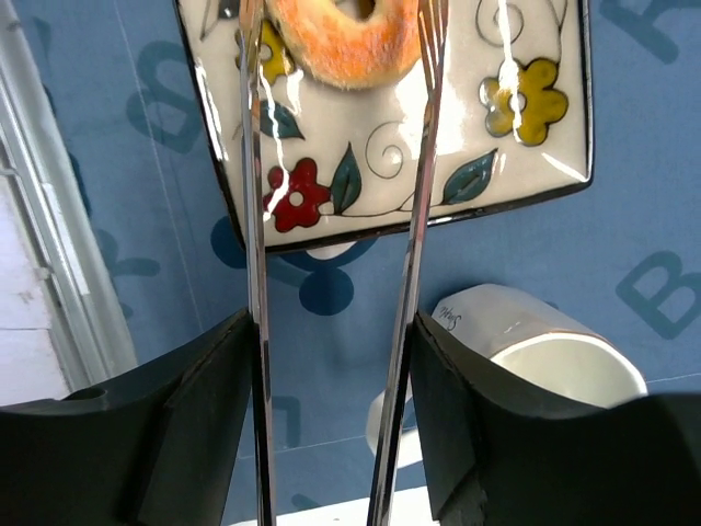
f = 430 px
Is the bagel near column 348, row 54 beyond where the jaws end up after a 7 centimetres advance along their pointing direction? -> Yes
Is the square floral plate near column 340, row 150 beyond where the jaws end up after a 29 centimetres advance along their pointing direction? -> No
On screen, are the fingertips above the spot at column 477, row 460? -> Yes.
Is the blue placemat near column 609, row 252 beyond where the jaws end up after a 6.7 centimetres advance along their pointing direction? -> Yes
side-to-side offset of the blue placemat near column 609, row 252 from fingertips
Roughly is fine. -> 17 centimetres to the right to line up with the blue placemat near column 609, row 252.
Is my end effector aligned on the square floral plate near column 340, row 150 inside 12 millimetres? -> No
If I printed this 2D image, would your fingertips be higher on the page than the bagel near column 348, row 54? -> No.
